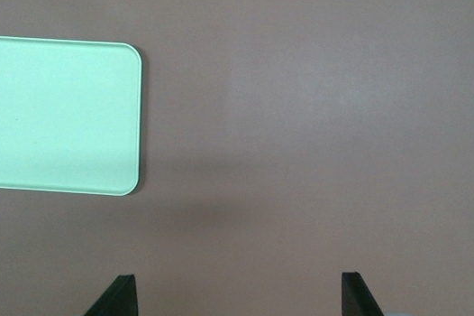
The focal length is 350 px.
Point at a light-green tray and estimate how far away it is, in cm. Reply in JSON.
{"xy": [57, 102], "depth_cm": 61.0}
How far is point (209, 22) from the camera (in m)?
0.594
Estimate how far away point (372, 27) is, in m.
0.589
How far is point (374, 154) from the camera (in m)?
0.609
